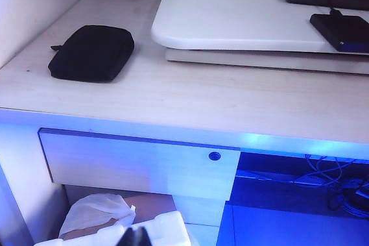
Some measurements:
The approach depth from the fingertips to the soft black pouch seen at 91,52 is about 15 inches.
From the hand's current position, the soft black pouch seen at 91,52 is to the left.
